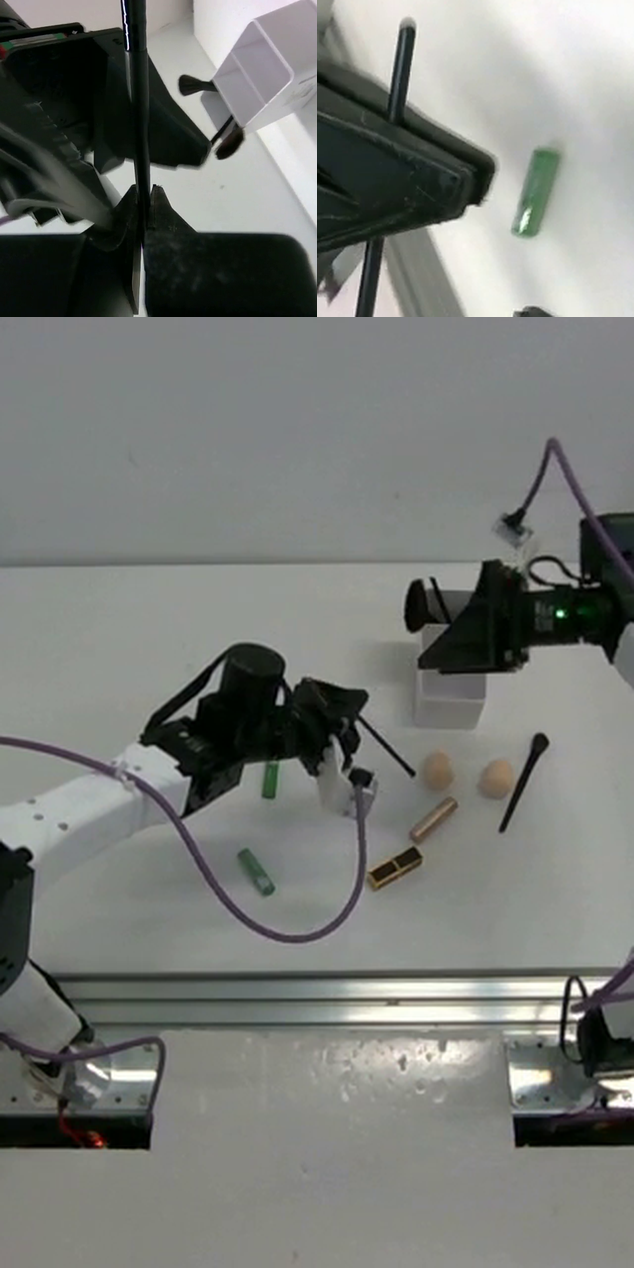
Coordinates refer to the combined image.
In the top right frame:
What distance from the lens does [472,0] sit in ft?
1.78

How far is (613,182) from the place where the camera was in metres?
0.40

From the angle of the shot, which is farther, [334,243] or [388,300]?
[388,300]

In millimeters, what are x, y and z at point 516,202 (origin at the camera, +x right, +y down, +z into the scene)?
(32, 36, 461)

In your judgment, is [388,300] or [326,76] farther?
[388,300]

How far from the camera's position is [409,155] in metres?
0.14

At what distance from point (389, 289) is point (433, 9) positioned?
0.959 ft

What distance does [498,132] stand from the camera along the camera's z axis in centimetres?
48.8

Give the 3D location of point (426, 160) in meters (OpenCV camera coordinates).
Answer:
(-0.013, 0.000, 0.141)

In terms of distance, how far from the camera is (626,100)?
401 mm

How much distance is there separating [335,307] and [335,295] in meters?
0.02

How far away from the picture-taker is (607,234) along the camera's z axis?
15.43 inches

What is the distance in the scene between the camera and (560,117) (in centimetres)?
44.1

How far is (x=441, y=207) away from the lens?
141 millimetres

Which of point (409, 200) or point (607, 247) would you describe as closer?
point (409, 200)

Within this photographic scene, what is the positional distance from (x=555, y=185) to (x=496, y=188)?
6.2 centimetres

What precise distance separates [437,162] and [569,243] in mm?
291
